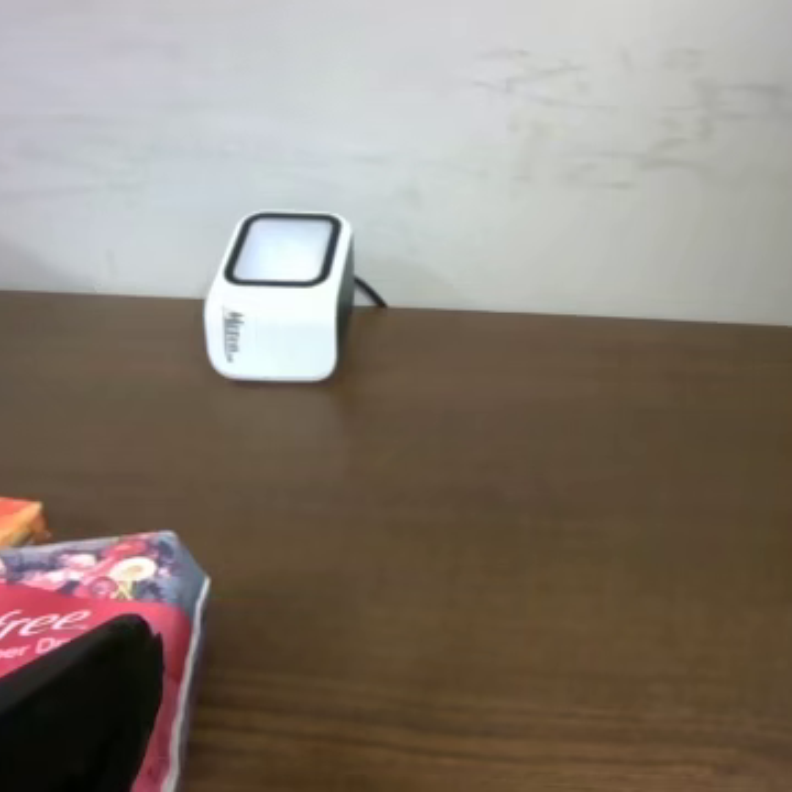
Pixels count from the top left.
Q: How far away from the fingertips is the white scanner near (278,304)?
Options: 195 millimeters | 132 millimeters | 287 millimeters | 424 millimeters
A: 424 millimeters
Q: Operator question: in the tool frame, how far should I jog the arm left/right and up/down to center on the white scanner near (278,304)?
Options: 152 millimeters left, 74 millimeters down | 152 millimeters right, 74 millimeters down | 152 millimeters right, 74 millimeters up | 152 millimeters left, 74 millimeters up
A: 152 millimeters left, 74 millimeters down
